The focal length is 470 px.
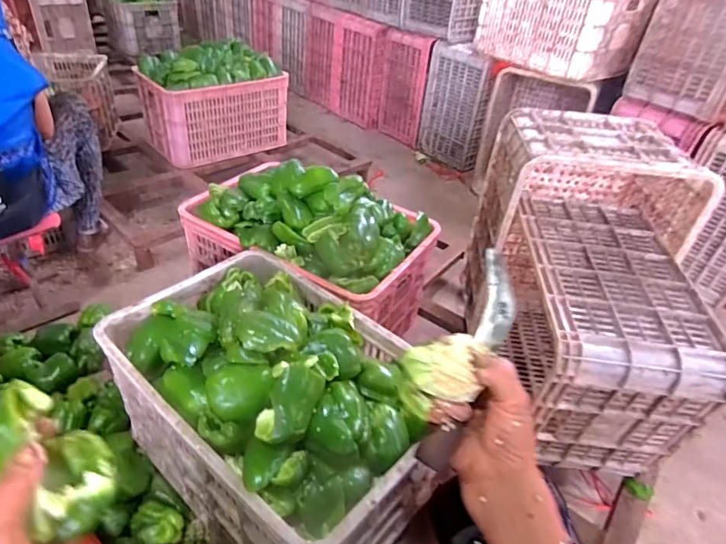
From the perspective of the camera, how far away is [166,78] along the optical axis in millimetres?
1693

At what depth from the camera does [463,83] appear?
1.862 m

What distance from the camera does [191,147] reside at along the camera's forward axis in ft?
5.812

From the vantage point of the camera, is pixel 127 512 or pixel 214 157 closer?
pixel 127 512

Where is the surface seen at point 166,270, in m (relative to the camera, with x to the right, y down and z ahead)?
(-0.646, -0.003, 1.514)

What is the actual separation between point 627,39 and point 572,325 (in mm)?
1129

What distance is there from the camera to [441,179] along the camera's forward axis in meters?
2.019

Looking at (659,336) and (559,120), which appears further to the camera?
(559,120)

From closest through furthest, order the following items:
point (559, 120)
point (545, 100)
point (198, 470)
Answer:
point (198, 470) < point (559, 120) < point (545, 100)

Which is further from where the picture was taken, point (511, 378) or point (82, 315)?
point (82, 315)

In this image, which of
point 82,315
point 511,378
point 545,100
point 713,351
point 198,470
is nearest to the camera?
point 511,378

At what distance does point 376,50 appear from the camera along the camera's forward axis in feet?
7.037

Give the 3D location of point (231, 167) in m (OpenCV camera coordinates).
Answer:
(-0.551, -0.428, 1.958)

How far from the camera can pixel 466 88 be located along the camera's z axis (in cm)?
186.2

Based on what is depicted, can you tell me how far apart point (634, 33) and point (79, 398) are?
1.797 meters

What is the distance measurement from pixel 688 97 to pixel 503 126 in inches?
22.22

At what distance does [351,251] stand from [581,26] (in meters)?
1.060

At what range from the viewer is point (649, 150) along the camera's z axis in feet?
3.120

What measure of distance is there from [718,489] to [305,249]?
95.8 centimetres

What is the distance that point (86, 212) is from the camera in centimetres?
154.8

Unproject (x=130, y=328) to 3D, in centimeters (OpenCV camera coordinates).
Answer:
(-39.6, 9.6, 77.8)

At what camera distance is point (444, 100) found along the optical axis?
1963 millimetres

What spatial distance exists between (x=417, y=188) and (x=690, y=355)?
1.332 m
